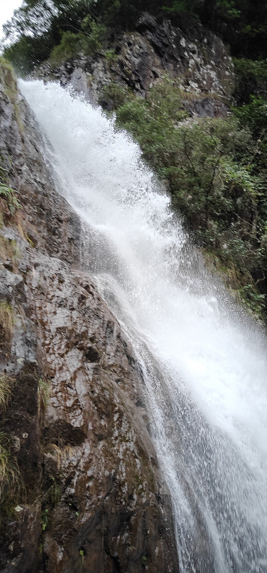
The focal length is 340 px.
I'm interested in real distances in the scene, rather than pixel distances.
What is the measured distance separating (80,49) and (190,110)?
14.4 feet

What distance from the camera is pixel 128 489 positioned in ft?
9.95

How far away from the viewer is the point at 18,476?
241 centimetres

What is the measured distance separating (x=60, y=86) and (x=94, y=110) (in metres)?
1.96

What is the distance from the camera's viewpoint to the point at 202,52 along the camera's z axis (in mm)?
14195

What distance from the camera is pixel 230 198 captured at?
9506 mm

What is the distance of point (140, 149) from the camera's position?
913 cm

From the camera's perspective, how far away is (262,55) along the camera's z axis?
15.3m

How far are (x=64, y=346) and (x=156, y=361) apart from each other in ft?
5.75

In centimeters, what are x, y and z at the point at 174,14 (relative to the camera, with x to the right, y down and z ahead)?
(162, -1084, 1370)

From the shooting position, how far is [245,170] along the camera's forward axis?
962 cm

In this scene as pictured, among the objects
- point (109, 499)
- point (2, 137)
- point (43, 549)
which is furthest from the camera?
point (2, 137)

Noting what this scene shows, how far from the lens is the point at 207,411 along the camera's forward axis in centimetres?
473

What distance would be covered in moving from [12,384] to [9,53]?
16.2 metres

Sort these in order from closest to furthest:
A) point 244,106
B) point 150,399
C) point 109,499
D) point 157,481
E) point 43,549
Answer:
point 43,549, point 109,499, point 157,481, point 150,399, point 244,106

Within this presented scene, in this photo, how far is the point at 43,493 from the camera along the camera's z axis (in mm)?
2547

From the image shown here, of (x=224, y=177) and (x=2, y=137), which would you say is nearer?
(x=2, y=137)

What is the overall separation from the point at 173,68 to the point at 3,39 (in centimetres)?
732

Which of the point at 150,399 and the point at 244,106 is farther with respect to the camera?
the point at 244,106

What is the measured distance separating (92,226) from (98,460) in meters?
4.44

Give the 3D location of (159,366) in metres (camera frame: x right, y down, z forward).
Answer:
(0.35, 1.10, 4.72)

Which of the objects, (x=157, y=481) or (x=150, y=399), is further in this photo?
(x=150, y=399)

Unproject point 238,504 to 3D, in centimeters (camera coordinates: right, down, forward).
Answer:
(119, 247, 395)
